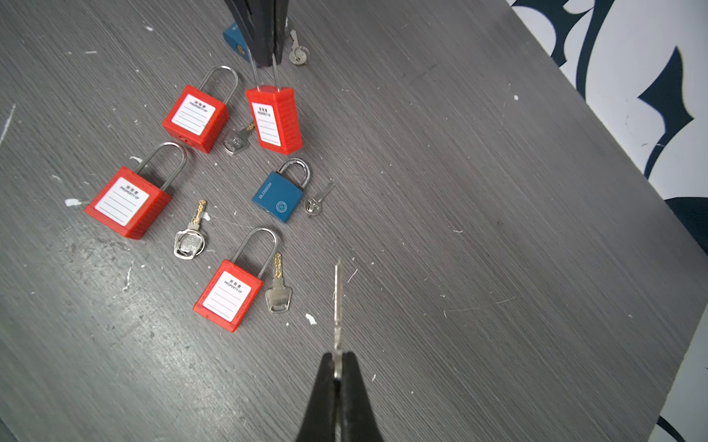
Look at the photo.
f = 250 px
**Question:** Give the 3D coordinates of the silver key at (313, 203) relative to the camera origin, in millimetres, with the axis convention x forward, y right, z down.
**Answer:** [257, -26, -18]

